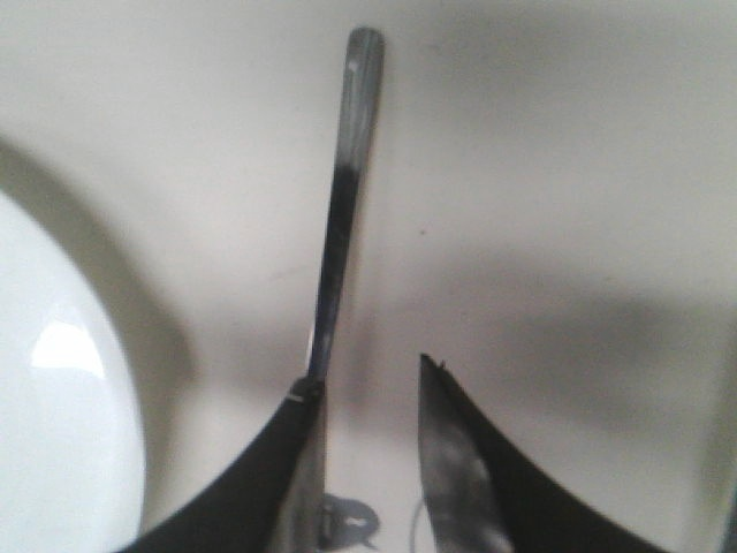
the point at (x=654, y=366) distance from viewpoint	169 millimetres
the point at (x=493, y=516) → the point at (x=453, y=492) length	19 millimetres
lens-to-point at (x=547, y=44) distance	159 millimetres
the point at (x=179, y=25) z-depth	156 millimetres
